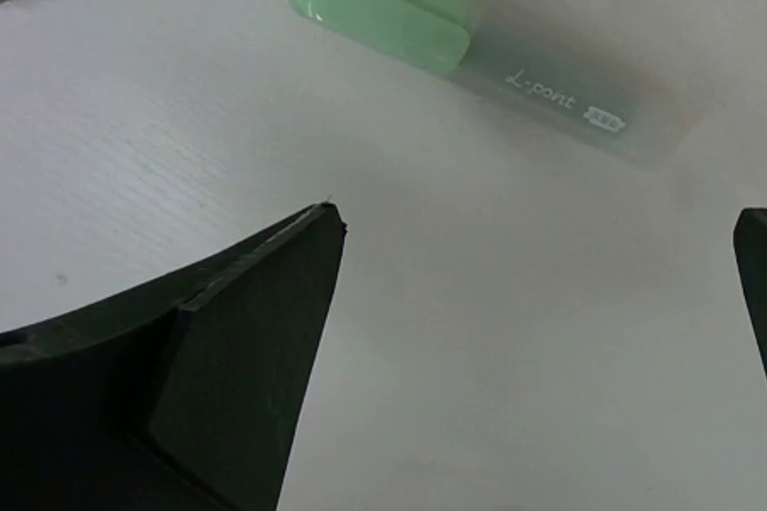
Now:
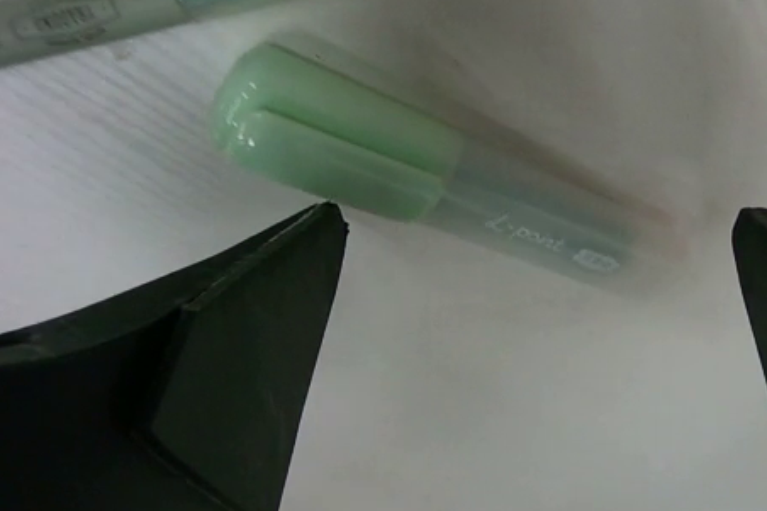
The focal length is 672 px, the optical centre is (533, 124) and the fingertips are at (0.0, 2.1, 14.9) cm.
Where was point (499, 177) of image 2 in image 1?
[514, 39]
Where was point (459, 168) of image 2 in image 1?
[480, 29]
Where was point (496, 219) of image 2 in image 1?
[515, 75]
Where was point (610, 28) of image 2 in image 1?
out of view
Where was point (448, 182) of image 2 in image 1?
[472, 38]
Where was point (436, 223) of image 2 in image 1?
[466, 80]
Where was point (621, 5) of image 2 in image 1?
out of view
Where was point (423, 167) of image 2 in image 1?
[450, 19]
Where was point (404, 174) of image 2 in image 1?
[435, 23]
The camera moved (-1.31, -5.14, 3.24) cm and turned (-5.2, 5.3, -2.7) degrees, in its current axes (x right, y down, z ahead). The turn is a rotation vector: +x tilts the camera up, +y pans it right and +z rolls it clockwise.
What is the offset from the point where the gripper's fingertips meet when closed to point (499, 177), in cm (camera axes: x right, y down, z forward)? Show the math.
Same point in image 1: (514, 39)
Lens distortion: small
Corrected for the turn = (514, 39) rotated by (5.2, -5.3, 2.7) degrees = (456, -27)
Disparity in y = -27 - 177 = -204 px
Pixels from centre = -27 - 124 = -151 px
Depth = (focal length × move down - pixels from centre × move ahead) / disparity = (672 × (-5.14) - (-151) × 3.24) / (-204) = (-3454.08 - (-489.24)) / (-204) = -2964.84 / (-204) = 14.5 cm
Right of the camera = (x - centre x) × depth / focal length = (499 - 533) × 14.5 / 672 = -0.7 cm
Down from the camera = (y - centre y) × depth / focal length = (177 - 124) × 14.5 / 672 = 1.1 cm
Offset = (right, down, depth) - fingertips = (-0.7, 1.1, 14.5) - (0.0, 2.1, 14.9) = (-0.7, -1.0, -0.4) cm
If I closed now, would that point be between the fingertips? yes
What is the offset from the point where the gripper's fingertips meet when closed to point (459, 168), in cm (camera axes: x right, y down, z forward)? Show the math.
Same point in image 1: (480, 29)
Lens distortion: small
Corrected for the turn = (480, 29) rotated by (5.2, -5.3, 2.7) degrees = (421, -40)
Disparity in y = -40 - 168 = -208 px
Pixels from centre = -40 - 124 = -164 px
Depth = (focal length × move down - pixels from centre × move ahead) / disparity = (672 × (-5.14) - (-164) × 3.24) / (-208) = (-3454.08 - (-531.36)) / (-208) = -2922.72 / (-208) = 14.1 cm
Right of the camera = (x - centre x) × depth / focal length = (459 - 533) × 14.1 / 672 = -1.6 cm
Down from the camera = (y - centre y) × depth / focal length = (168 - 124) × 14.1 / 672 = 0.9 cm
Offset = (right, down, depth) - fingertips = (-1.6, 0.9, 14.1) - (0.0, 2.1, 14.9) = (-1.6, -1.2, -0.8) cm
If I closed now, would that point be between the fingertips? maybe
